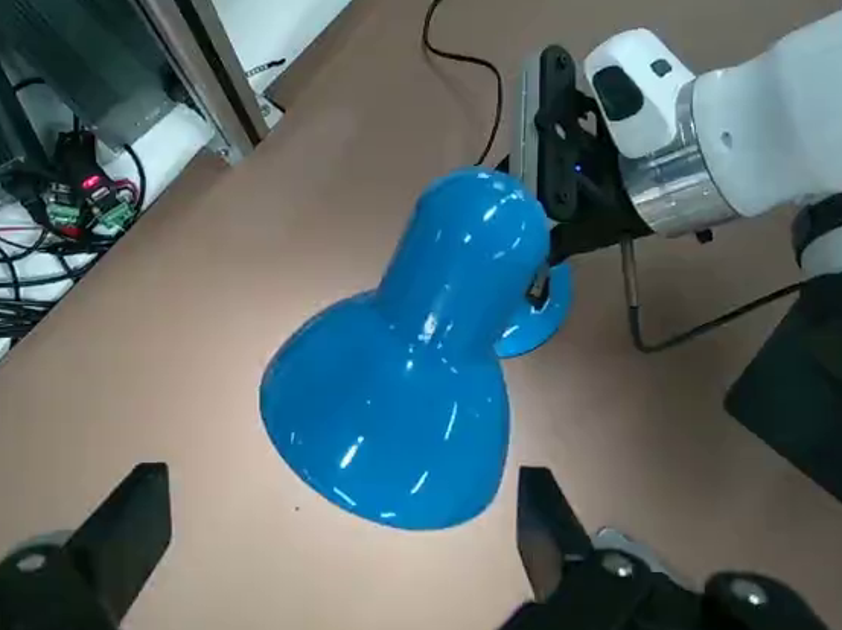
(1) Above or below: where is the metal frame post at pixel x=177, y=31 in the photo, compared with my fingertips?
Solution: Above.
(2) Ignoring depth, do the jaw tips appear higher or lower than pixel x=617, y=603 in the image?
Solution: Higher.
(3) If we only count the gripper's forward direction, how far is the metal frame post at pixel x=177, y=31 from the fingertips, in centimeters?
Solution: About 25.9 centimeters.
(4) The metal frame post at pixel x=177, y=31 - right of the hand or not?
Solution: No.
